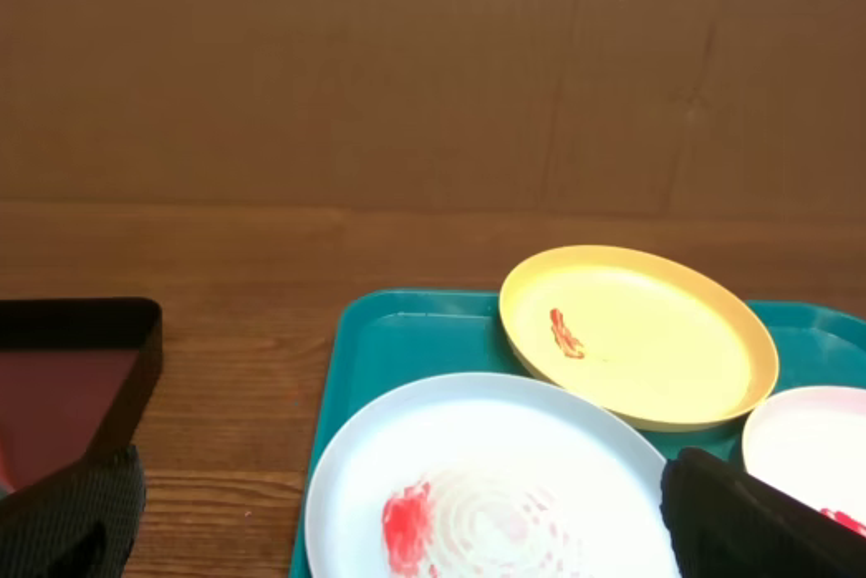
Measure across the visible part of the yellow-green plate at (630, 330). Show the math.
Physical size ≈ 18.4 cm
Edges: (514, 271), (763, 398)
Size in pixels = √((763 − 514)² + (398 − 271)²) = 280 px
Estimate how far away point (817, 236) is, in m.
0.59
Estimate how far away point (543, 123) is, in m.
0.58
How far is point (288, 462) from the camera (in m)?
0.30
